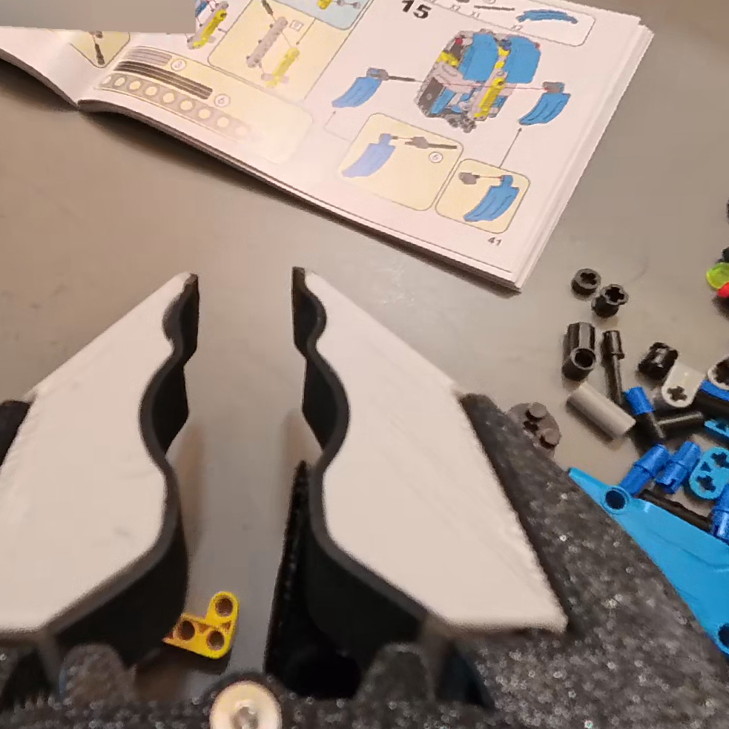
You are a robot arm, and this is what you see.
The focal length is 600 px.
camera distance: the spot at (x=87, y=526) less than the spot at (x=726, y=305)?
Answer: Yes.
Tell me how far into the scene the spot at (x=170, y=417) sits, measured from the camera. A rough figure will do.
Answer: 10 centimetres.
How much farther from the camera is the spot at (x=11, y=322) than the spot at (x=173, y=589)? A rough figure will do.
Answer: 12 centimetres.
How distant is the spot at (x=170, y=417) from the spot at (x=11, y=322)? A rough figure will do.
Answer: 13 centimetres.
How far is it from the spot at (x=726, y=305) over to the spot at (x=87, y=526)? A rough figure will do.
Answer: 20 centimetres.
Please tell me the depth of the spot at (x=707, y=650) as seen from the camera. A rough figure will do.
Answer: 7 centimetres.
